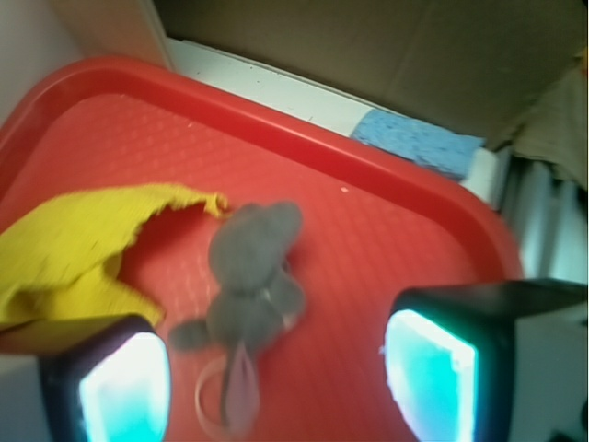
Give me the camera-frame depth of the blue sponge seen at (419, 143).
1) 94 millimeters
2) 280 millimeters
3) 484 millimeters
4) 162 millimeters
4
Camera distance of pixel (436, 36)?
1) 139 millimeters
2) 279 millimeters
1
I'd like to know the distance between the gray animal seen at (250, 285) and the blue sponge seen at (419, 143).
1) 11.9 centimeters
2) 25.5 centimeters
1
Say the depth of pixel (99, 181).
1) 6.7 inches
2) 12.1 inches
1
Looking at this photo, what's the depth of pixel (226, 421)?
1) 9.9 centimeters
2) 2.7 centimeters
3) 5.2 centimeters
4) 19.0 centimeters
1
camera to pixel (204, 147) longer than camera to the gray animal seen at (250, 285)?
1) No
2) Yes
2
